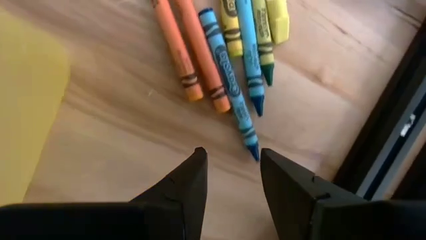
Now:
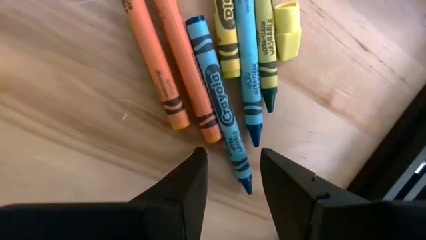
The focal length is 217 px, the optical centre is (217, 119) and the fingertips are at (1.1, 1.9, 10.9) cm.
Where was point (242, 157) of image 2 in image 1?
[249, 124]
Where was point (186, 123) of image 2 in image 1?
[200, 94]
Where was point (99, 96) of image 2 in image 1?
[130, 76]
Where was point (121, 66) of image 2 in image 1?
[148, 51]
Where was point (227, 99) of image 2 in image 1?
[234, 74]
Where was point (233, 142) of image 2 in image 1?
[240, 111]
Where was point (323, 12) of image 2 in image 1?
[305, 2]
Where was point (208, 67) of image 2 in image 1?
[217, 47]
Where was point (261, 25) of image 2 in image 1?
[257, 13]
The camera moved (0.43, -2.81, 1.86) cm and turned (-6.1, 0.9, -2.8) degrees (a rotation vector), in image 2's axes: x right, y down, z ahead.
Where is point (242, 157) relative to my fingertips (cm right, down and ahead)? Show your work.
Same point in image 1: (249, 124)
Lens distortion: small
With the camera's turn undone = (249, 124) rotated by (6.1, -0.9, 2.8) degrees = (246, 102)
Disparity in y = 102 - 157 = -55 px
Pixels from centre = 102 - 119 = -17 px
Depth = (focal length * move down - pixels from centre * move ahead) / disparity = (217 * (-2.81) - (-17) * 1.86) / (-55) = (-609.77 - (-31.62)) / (-55) = -578.15 / (-55) = 10.5 cm
Right of the camera = (x - centre x) * depth / focal length = (242 - 217) * 10.5 / 217 = 1.2 cm
Down from the camera = (y - centre y) * depth / focal length = (157 - 119) * 10.5 / 217 = 1.8 cm
Offset = (right, down, depth) - fingertips = (1.2, 1.8, 10.5) - (1.1, 1.9, 10.9) = (0.1, -0.1, -0.4) cm
If I closed now, would that point be between the fingertips? yes
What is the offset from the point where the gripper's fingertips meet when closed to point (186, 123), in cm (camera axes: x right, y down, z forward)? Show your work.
Same point in image 1: (200, 94)
Lens distortion: small
With the camera's turn undone = (200, 94) rotated by (6.1, -0.9, 2.8) degrees = (198, 69)
Disparity in y = 69 - 123 = -54 px
Pixels from centre = 69 - 119 = -50 px
Depth = (focal length * move down - pixels from centre * move ahead) / disparity = (217 * (-2.81) - (-50) * 1.86) / (-54) = (-609.77 - (-93)) / (-54) = -516.77 / (-54) = 9.6 cm
Right of the camera = (x - centre x) * depth / focal length = (186 - 217) * 9.6 / 217 = -1.4 cm
Down from the camera = (y - centre y) * depth / focal length = (123 - 119) * 9.6 / 217 = 0.2 cm
Offset = (right, down, depth) - fingertips = (-1.4, 0.2, 9.6) - (1.1, 1.9, 10.9) = (-2.5, -1.7, -1.3) cm
If I closed now, would that point be between the fingertips? no
